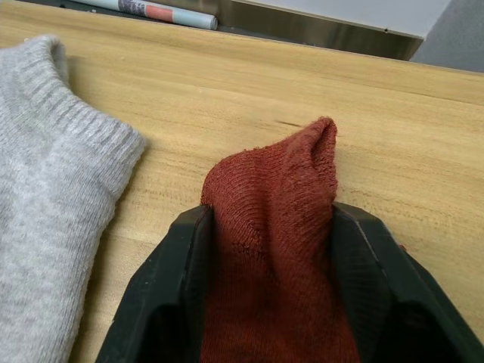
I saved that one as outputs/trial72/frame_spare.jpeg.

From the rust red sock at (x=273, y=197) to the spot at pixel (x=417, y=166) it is 0.072 m.
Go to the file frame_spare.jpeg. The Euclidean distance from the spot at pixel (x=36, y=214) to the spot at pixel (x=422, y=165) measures 0.147 m.
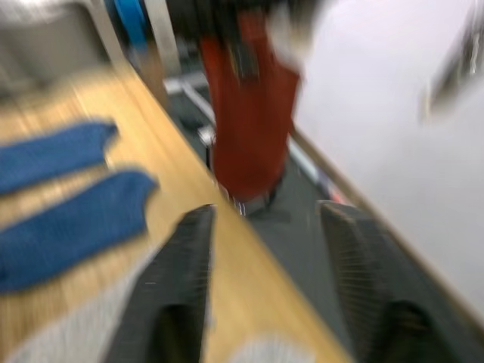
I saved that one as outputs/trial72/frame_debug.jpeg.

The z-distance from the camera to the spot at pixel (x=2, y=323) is 0.229 m.
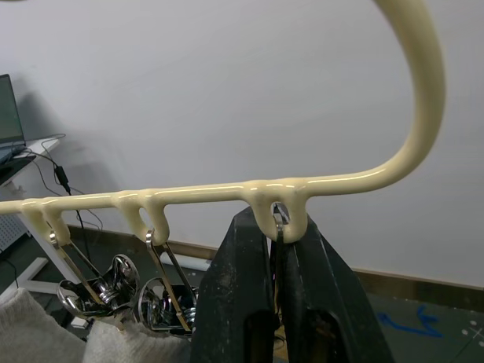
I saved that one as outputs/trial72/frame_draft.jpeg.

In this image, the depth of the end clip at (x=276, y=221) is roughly 0.079 m.
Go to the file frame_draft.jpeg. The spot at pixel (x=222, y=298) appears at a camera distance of 0.062 m.
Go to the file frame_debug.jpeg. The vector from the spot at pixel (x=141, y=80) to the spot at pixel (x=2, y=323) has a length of 0.389 m.
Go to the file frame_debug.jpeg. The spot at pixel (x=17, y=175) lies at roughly 0.318 m from the camera.
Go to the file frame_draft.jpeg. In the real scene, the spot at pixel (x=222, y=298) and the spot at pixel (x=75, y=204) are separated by 0.065 m, point to point.
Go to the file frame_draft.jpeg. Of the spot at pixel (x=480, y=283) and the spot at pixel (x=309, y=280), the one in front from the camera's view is the spot at pixel (x=309, y=280).
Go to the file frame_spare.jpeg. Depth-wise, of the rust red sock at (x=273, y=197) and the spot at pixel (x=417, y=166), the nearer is the rust red sock at (x=273, y=197).
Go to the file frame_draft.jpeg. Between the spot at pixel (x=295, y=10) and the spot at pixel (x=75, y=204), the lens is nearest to the spot at pixel (x=75, y=204).
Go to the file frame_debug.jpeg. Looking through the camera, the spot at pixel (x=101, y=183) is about 0.324 m away.
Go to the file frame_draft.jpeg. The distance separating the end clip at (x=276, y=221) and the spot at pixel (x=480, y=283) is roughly 1.020 m.
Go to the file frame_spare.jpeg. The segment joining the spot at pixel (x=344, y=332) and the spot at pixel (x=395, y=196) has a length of 0.058 m.
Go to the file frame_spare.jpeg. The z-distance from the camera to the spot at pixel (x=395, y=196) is 0.116 m.
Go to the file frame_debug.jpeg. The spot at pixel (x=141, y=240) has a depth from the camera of 0.293 m.
